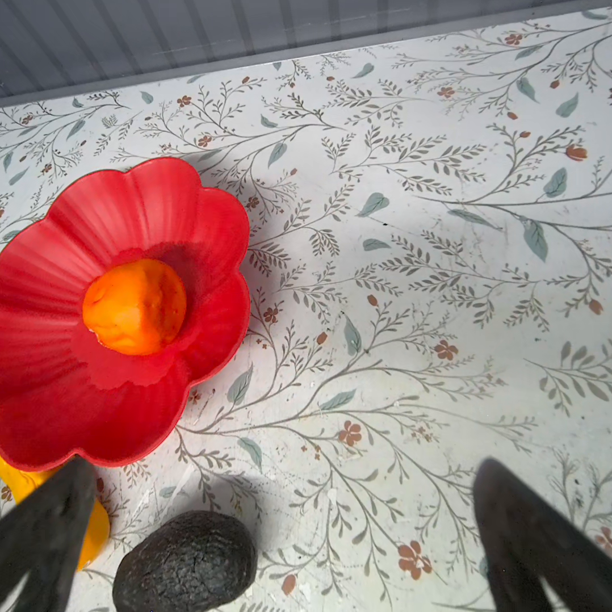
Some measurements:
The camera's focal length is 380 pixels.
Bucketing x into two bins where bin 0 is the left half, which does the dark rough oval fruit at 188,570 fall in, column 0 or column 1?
column 0
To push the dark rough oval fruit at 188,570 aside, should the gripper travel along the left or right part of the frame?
left
